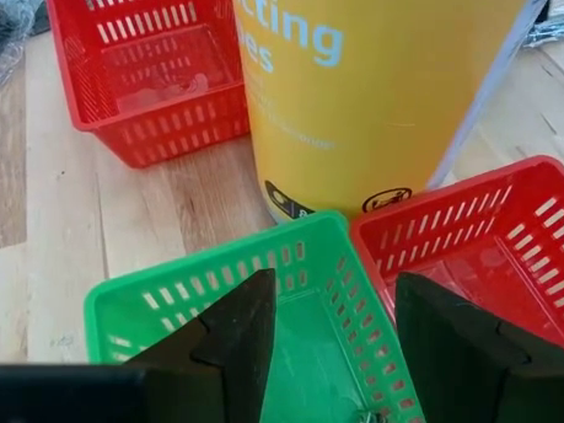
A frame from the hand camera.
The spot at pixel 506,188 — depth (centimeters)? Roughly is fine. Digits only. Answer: 20
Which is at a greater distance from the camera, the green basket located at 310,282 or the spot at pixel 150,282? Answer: green basket located at 310,282
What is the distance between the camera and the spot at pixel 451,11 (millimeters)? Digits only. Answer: 101
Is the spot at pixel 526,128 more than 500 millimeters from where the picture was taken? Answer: No.
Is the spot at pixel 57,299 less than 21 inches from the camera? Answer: Yes.
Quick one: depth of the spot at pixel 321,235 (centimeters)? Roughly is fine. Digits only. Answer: 18
